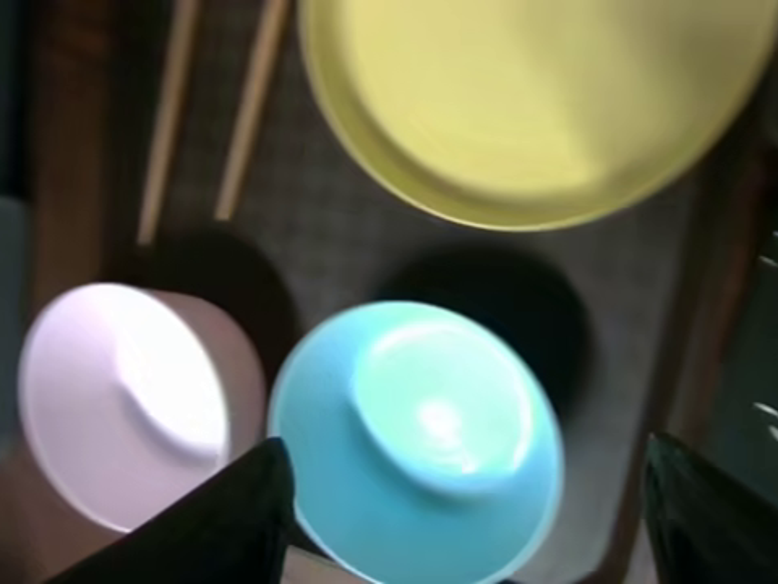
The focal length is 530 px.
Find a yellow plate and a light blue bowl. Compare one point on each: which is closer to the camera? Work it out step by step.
Yellow plate: pixel (521, 111), depth ≈ 22.4 cm
Light blue bowl: pixel (414, 420), depth ≈ 25.2 cm
Compare the depths: 22.4 < 25.2
Closer to the camera: yellow plate
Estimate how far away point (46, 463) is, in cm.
25.7
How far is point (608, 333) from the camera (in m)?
0.226
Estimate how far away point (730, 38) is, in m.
0.192
